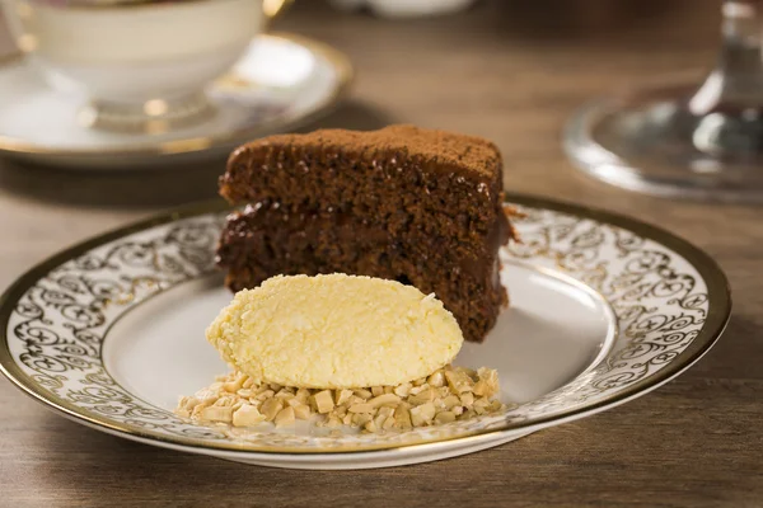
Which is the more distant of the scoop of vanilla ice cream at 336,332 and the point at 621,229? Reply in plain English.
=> That's the point at 621,229.
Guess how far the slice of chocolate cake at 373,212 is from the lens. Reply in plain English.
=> Approximately 522 millimetres.
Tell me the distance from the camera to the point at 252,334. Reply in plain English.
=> About 471 millimetres.
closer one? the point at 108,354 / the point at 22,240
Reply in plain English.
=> The point at 108,354, I think.
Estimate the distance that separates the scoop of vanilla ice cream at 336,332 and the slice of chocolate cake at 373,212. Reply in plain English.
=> Roughly 67 millimetres in a straight line.
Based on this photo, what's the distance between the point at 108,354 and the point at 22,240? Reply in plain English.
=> Close to 128 millimetres.
